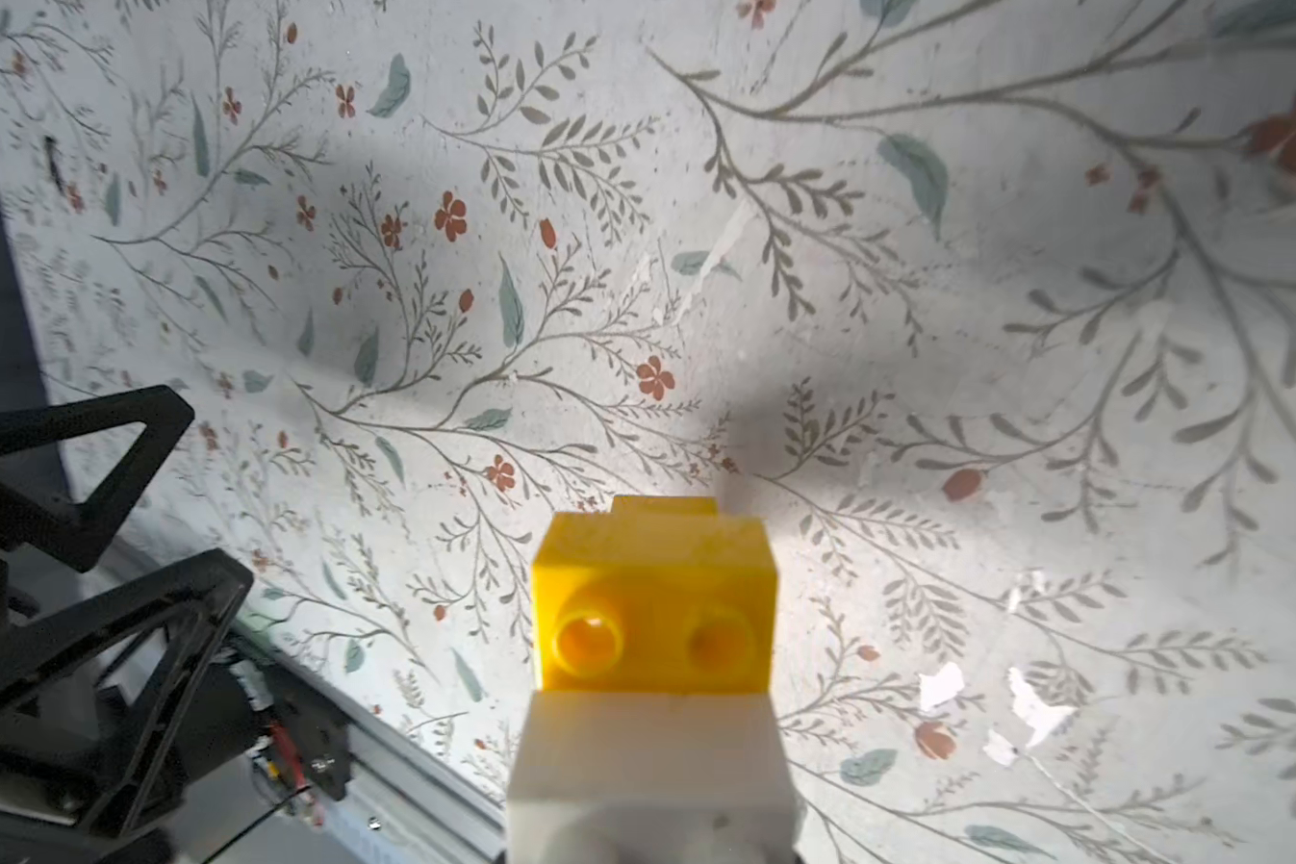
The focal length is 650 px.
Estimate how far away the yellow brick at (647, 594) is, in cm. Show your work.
Real size: about 3.2 cm
Opposite edges: (534, 592), (775, 597)
Size in the image = sqrt((775 - 534)^2 + (597 - 592)^2) = 241 px
Depth = focal length * real size / size in the image = 650 * 3.2 / 241 = 8.6 cm
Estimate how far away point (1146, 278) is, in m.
0.15
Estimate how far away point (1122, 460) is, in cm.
16.1
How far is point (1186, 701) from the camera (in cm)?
16.9
